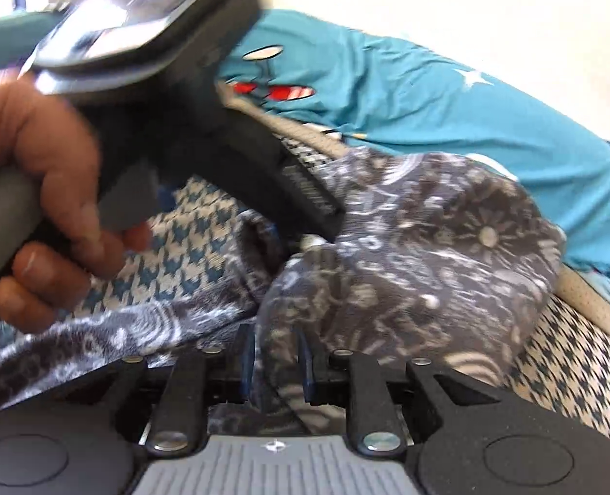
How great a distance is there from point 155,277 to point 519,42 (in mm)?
524

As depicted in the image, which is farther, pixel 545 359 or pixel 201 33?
pixel 545 359

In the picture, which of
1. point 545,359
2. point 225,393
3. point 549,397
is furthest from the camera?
point 545,359

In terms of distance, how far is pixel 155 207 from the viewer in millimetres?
170

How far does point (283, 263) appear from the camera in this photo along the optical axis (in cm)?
22.7

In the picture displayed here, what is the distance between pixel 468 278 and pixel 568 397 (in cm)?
14.6

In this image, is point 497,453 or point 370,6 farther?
point 370,6

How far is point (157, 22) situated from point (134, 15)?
0.020 metres

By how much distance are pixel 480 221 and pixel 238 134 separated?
0.214 metres

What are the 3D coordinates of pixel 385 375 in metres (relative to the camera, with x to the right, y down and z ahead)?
(0.021, 0.033, 0.088)

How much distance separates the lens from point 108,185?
0.133 m

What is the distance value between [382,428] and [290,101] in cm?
51.8

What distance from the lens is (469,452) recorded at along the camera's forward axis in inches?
2.05

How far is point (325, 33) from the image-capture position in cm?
47.2

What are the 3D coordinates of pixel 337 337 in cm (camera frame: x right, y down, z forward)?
(1.7, 4.7, 18.6)

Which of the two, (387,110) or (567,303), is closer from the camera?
(567,303)

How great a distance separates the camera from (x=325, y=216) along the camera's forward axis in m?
0.173

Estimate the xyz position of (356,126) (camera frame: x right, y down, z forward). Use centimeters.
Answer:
(7.0, -16.2, 46.4)

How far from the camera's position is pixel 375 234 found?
0.241 metres

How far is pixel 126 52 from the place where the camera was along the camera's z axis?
9.4cm

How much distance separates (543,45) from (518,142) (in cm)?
17.1

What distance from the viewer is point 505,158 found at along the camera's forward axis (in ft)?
1.214

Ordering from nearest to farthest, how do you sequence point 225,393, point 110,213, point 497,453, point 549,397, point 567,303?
point 497,453, point 225,393, point 110,213, point 549,397, point 567,303
